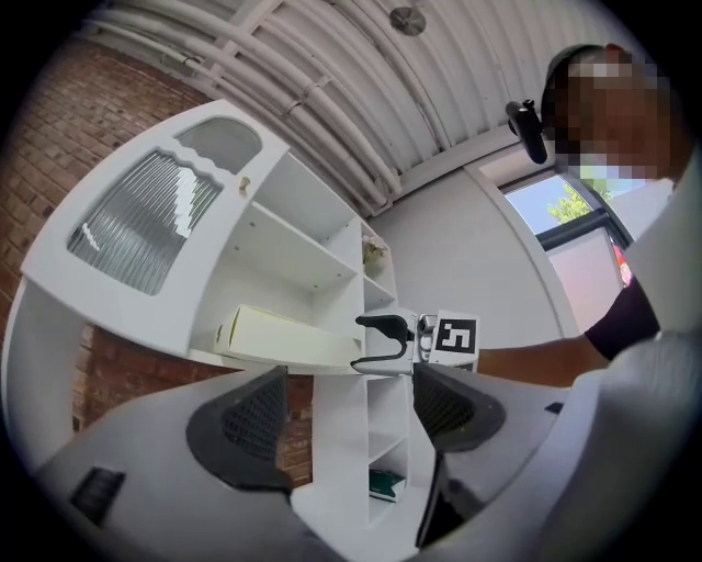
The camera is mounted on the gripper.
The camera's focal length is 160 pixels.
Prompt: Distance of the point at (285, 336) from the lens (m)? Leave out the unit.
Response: 0.216

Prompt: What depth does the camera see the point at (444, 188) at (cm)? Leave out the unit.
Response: 123.8

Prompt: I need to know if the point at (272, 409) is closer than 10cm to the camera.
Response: yes

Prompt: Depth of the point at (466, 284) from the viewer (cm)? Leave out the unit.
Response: 86.4

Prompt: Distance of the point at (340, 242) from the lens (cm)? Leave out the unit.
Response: 74.2

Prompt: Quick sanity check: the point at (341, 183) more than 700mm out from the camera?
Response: yes

